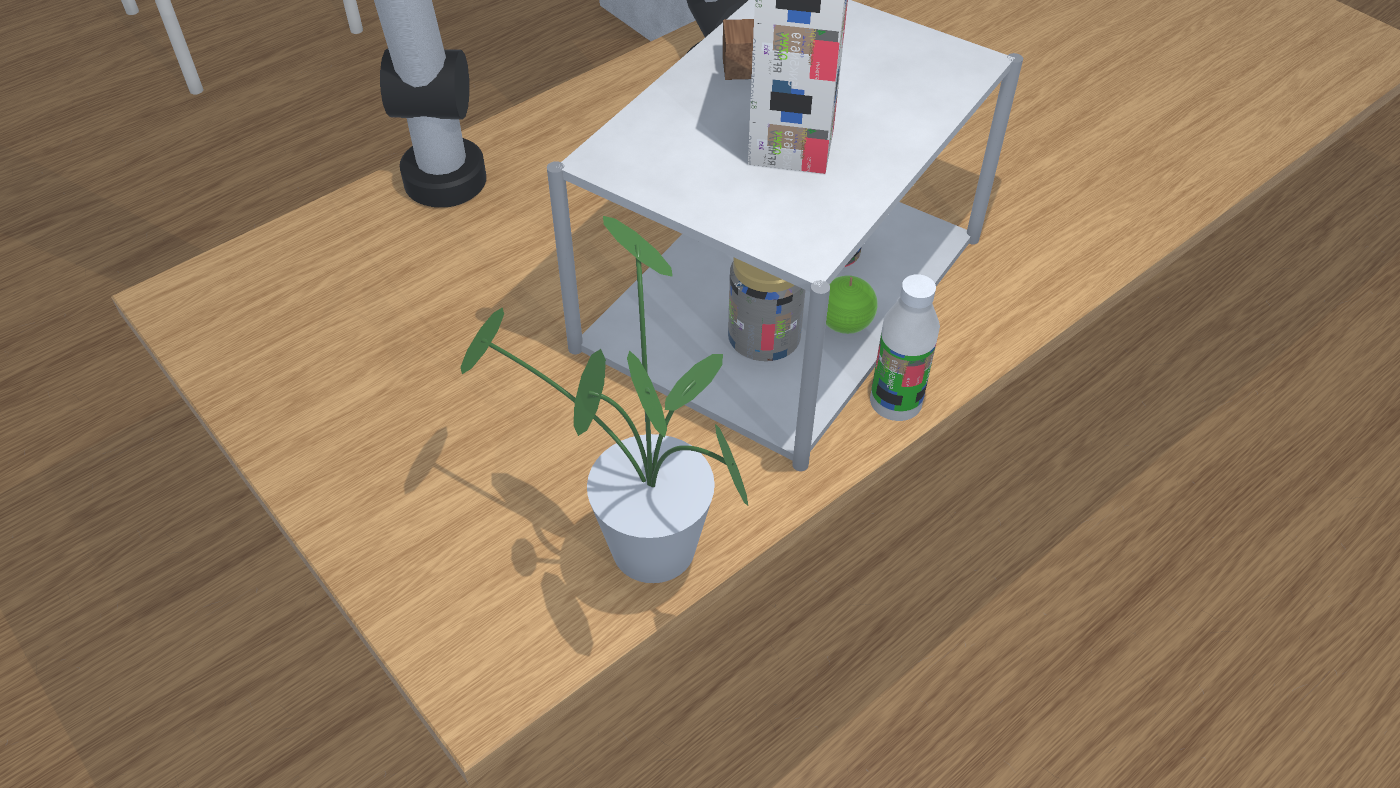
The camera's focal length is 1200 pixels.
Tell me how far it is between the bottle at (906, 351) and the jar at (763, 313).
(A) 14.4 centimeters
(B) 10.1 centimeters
A
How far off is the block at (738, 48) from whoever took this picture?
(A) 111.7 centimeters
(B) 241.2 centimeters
A
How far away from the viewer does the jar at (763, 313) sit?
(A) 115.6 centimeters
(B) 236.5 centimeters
A
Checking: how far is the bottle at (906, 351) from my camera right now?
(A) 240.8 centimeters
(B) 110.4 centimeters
B
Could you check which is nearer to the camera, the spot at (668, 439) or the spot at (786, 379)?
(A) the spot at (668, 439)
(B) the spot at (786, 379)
A
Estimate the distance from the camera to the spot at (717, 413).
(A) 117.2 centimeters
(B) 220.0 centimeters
A
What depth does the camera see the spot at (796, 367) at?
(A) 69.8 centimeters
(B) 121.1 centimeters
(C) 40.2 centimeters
B
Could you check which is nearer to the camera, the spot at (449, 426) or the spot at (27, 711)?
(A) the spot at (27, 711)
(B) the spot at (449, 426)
B
